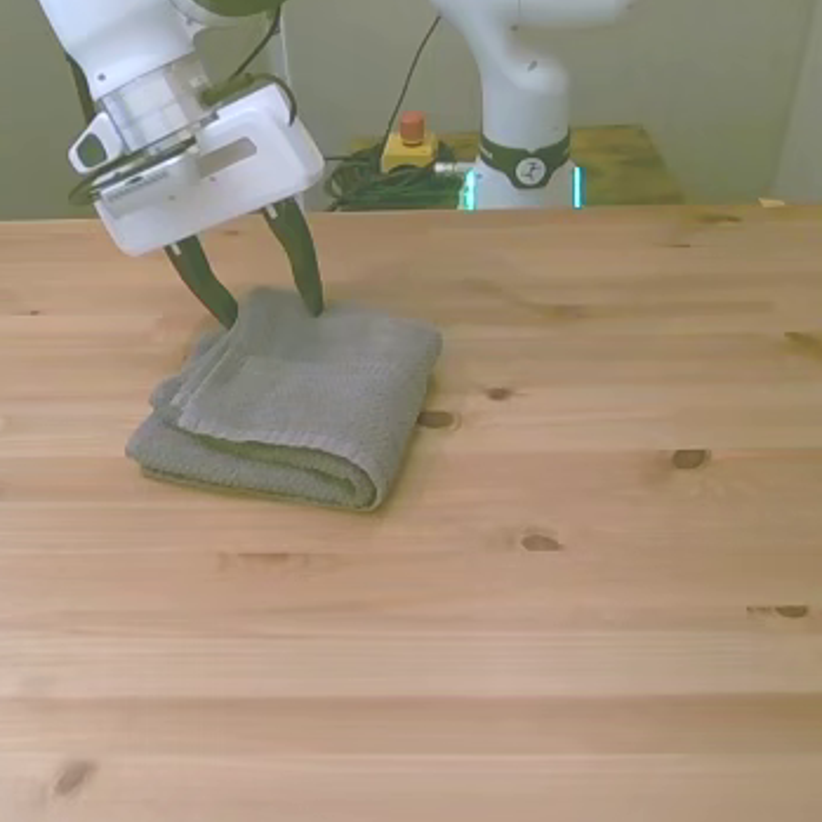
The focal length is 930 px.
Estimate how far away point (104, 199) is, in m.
0.756
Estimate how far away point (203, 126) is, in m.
0.695
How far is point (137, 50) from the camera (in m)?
0.671
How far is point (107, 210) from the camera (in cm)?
76.1
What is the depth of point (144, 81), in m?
0.673
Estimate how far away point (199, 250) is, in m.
0.777
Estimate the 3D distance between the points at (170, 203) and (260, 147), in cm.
10.2
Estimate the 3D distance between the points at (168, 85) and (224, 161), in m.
0.069
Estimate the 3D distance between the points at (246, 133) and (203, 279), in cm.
14.8
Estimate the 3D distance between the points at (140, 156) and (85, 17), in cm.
11.5
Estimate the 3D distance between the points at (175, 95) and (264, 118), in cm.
7.0
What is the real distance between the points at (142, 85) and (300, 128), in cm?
11.8
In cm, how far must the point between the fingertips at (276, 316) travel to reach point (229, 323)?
4.2
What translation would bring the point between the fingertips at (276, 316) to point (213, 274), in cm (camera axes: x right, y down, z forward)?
-5.5, -3.6, 0.7
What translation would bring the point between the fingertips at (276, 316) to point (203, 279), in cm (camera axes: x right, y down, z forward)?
-6.0, -3.2, -0.5
